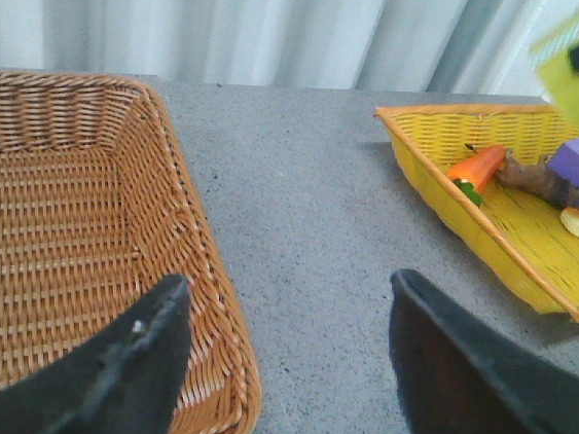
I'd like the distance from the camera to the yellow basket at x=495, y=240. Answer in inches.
16.5 in.
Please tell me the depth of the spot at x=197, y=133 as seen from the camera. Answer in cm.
53.6 cm.
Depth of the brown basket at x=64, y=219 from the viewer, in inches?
14.9 in.
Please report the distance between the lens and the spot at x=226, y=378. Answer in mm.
272 mm.
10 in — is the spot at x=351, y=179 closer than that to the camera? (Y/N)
N.
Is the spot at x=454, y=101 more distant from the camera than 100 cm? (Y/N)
N.
